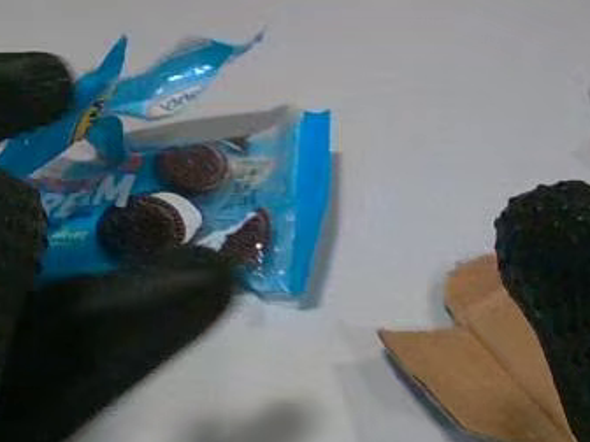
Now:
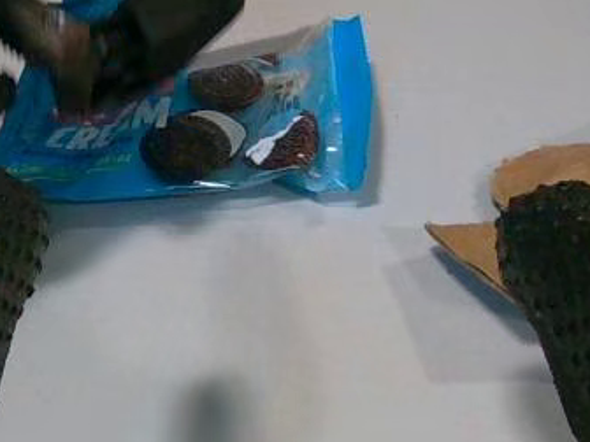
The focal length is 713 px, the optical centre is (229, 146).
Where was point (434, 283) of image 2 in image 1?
[382, 388]
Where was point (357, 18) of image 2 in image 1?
[327, 112]
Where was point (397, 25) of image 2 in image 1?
[366, 108]
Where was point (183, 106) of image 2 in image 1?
[145, 185]
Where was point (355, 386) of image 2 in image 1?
out of view
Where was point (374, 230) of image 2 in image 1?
[329, 327]
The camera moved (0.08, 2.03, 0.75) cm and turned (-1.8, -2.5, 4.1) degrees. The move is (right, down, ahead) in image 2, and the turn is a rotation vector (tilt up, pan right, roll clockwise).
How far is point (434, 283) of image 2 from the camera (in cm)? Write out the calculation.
Match in image 1: (382, 388)
Lens distortion: small
Corrected for the turn = (382, 388) rotated by (1.8, 2.5, -4.1) degrees = (429, 353)
Disparity in y = 353 - 283 = 70 px
Pixels from centre = 353 - 146 = 207 px
Depth = (focal length × move down - pixels from centre × move ahead) / disparity = (713 × 2.03 - 207 × 0.75) / 70 = (1447.39 - 155.25) / 70 = 1292.14 / 70 = 18.5 cm
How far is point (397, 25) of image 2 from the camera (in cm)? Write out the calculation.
Match in image 1: (366, 108)
Lens distortion: small
Corrected for the turn = (366, 108) rotated by (1.8, 2.5, -4.1) degrees = (395, 74)
Disparity in y = 74 - 25 = 49 px
Pixels from centre = 74 - 146 = -72 px
Depth = (focal length × move down - pixels from centre × move ahead) / disparity = (713 × 2.03 - (-72) × 0.75) / 49 = (1447.39 - (-54)) / 49 = 1501.39 / 49 = 30.6 cm
